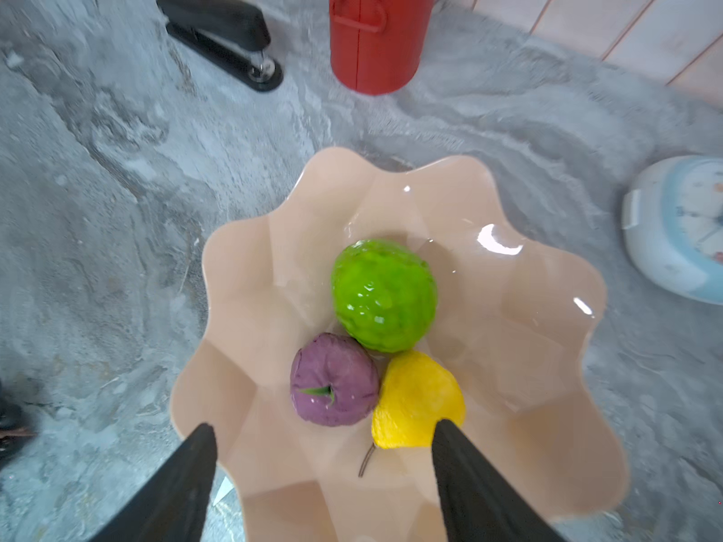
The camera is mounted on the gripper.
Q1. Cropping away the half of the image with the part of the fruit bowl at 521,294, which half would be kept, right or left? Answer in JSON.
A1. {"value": "left"}

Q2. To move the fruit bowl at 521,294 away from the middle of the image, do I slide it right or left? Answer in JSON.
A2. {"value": "right"}

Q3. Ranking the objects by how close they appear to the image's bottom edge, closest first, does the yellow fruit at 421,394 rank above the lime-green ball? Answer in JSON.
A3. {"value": "yes"}

